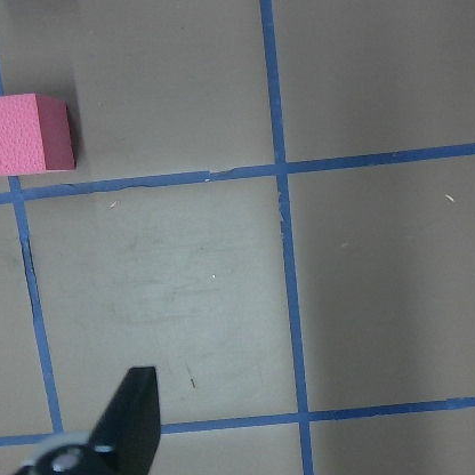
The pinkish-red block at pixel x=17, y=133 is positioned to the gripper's left.
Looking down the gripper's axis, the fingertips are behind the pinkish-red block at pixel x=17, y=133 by 26.6 cm.
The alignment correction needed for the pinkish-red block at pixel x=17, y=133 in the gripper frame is 21.9 cm left and 7.1 cm up.
